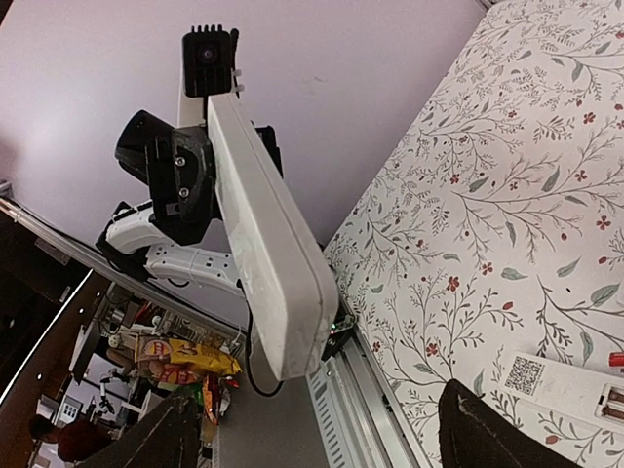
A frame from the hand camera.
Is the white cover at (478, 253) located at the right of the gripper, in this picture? yes
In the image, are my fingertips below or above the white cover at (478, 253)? below
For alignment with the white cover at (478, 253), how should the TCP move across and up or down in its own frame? 18.3 cm right / 7.7 cm down
